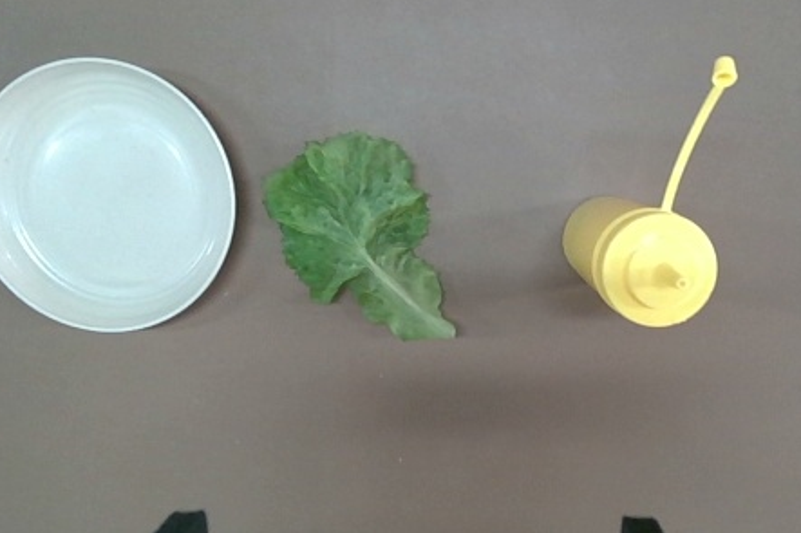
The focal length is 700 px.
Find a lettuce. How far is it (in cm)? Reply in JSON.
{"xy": [358, 232], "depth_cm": 51.2}
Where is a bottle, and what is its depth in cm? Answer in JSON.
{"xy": [644, 261], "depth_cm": 36.2}
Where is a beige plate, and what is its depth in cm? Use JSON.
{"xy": [98, 194], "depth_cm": 52.5}
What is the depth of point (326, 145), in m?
0.51
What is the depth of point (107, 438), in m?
0.56
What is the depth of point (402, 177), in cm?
51.0
